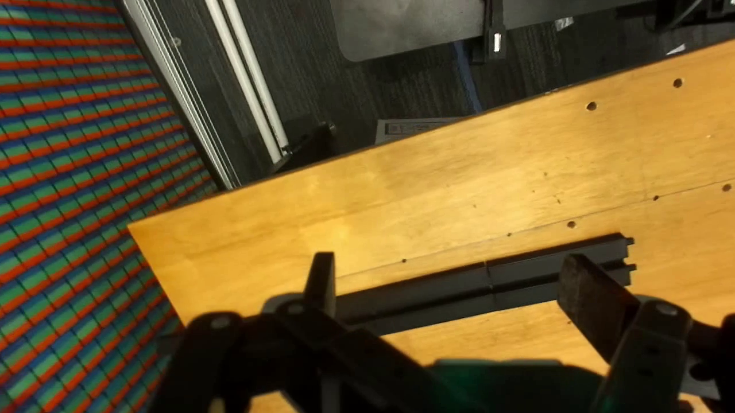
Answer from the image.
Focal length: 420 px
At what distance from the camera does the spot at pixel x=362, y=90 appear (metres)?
~1.229 m
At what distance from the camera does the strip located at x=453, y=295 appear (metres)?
~0.524 m
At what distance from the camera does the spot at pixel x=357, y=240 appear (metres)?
~0.512 m
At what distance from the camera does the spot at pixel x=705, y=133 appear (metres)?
~0.427 m
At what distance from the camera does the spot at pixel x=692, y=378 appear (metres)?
~0.114 m
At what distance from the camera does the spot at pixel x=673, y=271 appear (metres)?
~0.488 m
